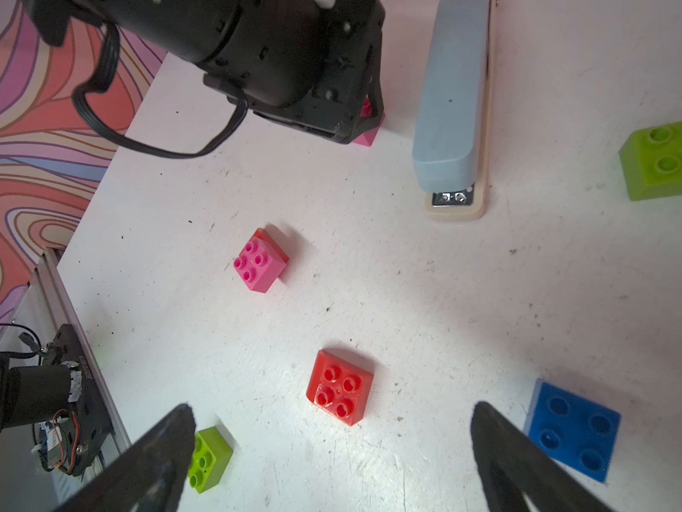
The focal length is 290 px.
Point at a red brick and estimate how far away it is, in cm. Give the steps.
Position in the image: (340, 387)
Opposite edges: (311, 373), (366, 403)
Apparent size = √((366 − 311)² + (403 − 373)²) = 63 px
Physical size ≈ 4.5 cm
Distance from the camera = focal length × physical size / apparent size = 290 × 4.5 / 63 = 20.7 cm
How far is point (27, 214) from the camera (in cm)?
50.6
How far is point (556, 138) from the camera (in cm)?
19.4
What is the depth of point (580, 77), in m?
0.20
